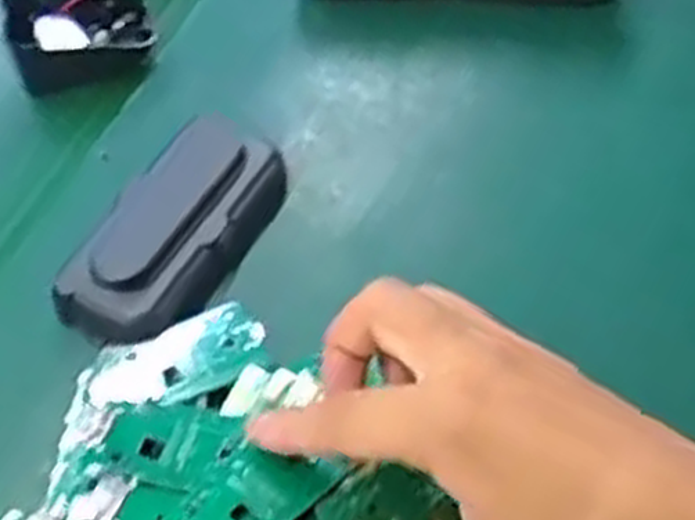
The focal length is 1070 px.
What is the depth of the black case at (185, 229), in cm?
43.1
